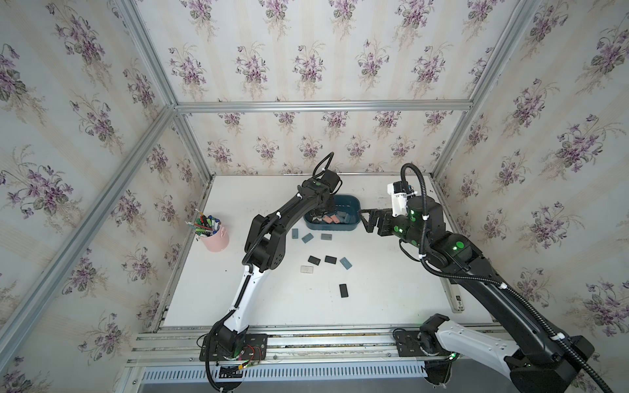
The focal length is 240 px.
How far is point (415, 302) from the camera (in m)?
0.836
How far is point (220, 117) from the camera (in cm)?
101.2
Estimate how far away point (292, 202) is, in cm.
67.1
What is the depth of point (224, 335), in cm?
64.3
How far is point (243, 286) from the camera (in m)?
0.618
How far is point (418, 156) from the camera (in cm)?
119.1
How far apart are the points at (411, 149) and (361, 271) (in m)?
0.646
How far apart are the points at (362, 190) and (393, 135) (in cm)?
29.5
